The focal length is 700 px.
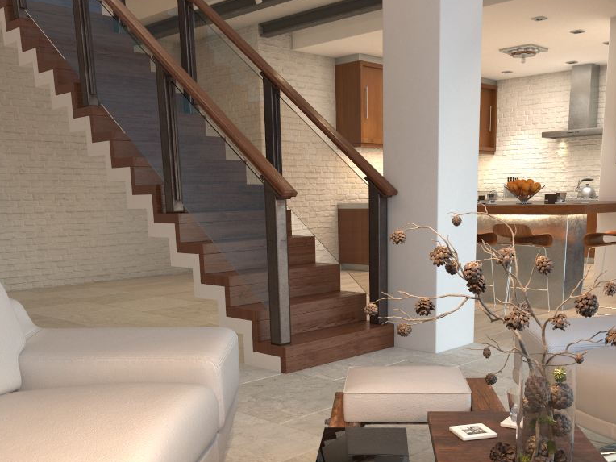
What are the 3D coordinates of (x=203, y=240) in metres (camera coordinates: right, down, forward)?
(-0.71, 0.07, 4.87)

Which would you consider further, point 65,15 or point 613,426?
point 65,15

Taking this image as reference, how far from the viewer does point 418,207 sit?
456 centimetres

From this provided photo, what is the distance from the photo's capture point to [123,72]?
5165 mm

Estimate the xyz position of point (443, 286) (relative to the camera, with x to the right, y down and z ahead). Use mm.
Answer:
(878, 354, 4527)

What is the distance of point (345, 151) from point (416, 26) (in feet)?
2.85

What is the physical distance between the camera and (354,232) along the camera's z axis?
4892 mm

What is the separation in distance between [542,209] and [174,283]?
4795mm

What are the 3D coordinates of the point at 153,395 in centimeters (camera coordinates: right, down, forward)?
(-46, 48, 206)

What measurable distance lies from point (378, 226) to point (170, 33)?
2750mm

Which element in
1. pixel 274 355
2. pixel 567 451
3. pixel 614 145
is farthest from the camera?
pixel 614 145

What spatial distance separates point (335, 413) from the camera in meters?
2.27

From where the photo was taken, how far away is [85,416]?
6.15 feet

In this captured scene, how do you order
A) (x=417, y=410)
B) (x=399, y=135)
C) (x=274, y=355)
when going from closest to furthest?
(x=417, y=410) → (x=274, y=355) → (x=399, y=135)

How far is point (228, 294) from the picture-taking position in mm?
4404

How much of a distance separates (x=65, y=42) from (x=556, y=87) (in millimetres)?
7887

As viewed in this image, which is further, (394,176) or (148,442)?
(394,176)

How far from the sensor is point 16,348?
245cm

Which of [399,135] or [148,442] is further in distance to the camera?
[399,135]

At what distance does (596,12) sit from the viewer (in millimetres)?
7657

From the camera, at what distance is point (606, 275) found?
7.87 m

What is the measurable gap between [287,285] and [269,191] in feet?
1.78

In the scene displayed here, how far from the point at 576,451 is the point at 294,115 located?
3949 millimetres
